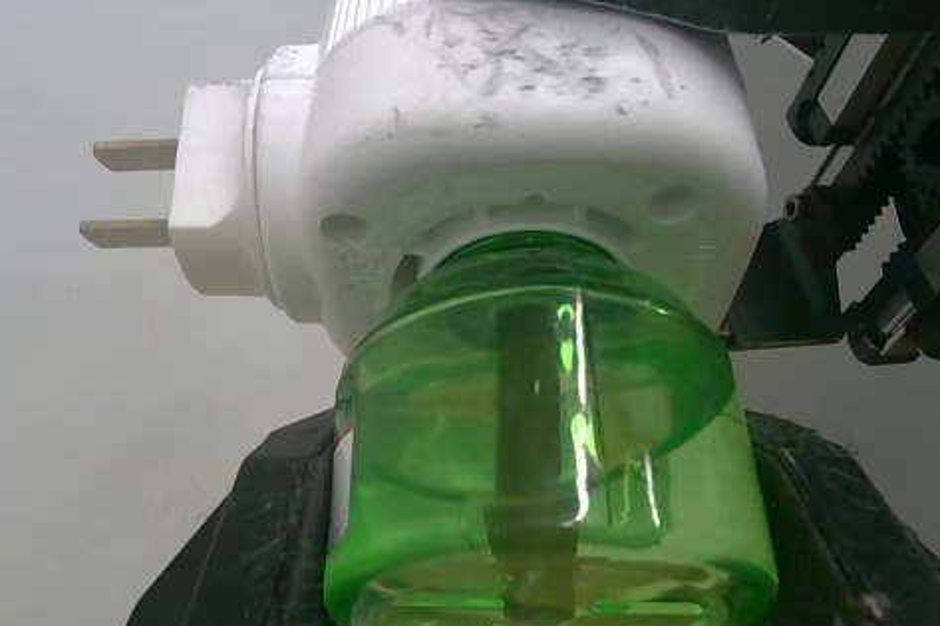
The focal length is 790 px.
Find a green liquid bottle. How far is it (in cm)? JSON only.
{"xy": [555, 501], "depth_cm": 6.2}
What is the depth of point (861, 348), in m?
0.129
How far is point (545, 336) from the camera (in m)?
0.068
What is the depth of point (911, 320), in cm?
11.8
